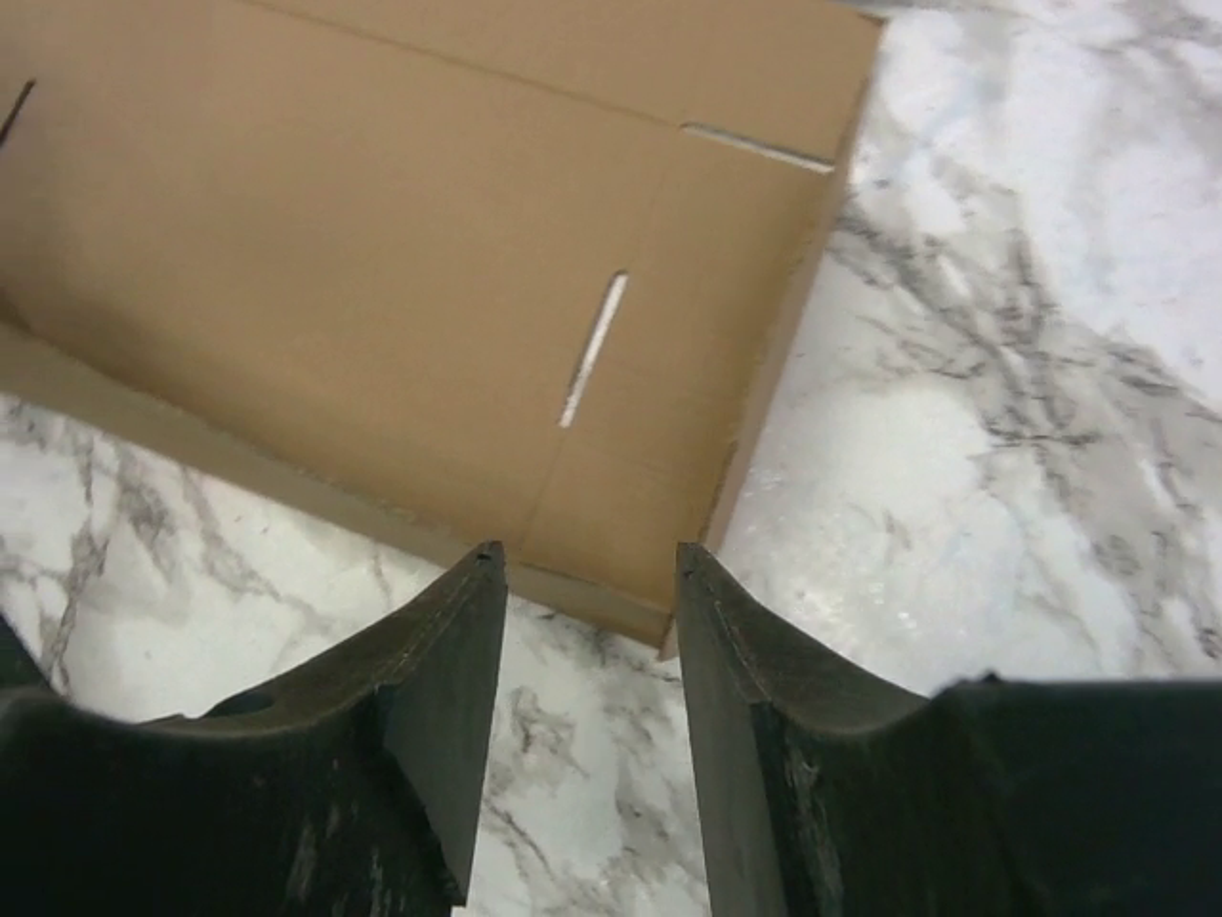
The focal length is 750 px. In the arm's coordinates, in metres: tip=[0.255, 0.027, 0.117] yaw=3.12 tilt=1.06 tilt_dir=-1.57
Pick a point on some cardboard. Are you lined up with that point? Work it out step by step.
Cardboard: at (319, 237)
Going straight down, the gripper lands at: (620, 579)
Error right in the image ≈ -0.111 m
Error up in the image ≈ 0.130 m
Image right, in the arm's axes = (cos(yaw), sin(yaw)) = (cos(3.12), sin(3.12)) = (-1.000, 0.022)
Image up, in the arm's axes = (-sin(yaw), cos(yaw)) = (-0.022, -1.000)
Move = error right * image right + error up * image up = -0.111 * (-1.000, 0.022) + 0.130 * (-0.022, -1.000) = (0.108, -0.132) m
Target = tip + move = (0.255, 0.027) + (0.108, -0.132) = (0.363, -0.105) m
Length of the move = sqrt(0.108^2 + (-0.132)^2) = 0.171 m
Lined up (within 0.02 m)? 0.171 >= 0.02, so no
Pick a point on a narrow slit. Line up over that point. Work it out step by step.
Narrow slit: at (617, 285)
Going straight down, the gripper lands at: (620, 579)
Error right in the image ≈ 0.001 m
Error up in the image ≈ 0.104 m
Image right, in the arm's axes = (cos(yaw), sin(yaw)) = (cos(3.12), sin(3.12)) = (-1.000, 0.022)
Image up, in the arm's axes = (-sin(yaw), cos(yaw)) = (-0.022, -1.000)
Move = error right * image right + error up * image up = 0.001 * (-1.000, 0.022) + 0.104 * (-0.022, -1.000) = (-0.003, -0.104) m
Target = tip + move = (0.255, 0.027) + (-0.003, -0.104) = (0.252, -0.077) m
Length of the move = sqrt((-0.003)^2 + (-0.104)^2) = 0.104 m
Lined up before moving (within 0.02 m)? 0.104 >= 0.02, so no
